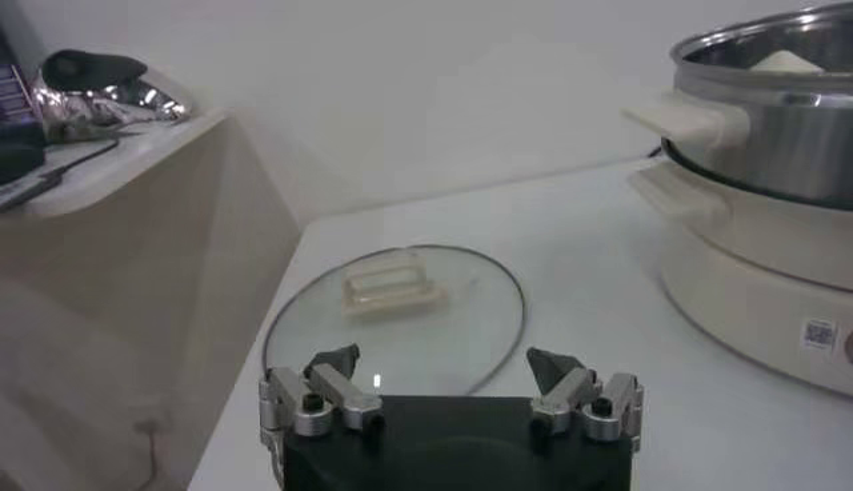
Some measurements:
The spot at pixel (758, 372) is 0.0 centimetres above the table.
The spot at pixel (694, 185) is 14.0 centimetres above the table.
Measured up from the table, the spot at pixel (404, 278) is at 4.6 centimetres.
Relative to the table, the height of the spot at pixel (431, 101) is 14.9 centimetres.
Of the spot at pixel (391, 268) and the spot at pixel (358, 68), the spot at pixel (358, 68) is higher.
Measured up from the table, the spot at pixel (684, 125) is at 19.5 centimetres.
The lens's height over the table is 29.9 centimetres.
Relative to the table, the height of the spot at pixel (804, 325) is 6.2 centimetres.
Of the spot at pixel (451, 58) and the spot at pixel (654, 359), the spot at pixel (654, 359) is lower.
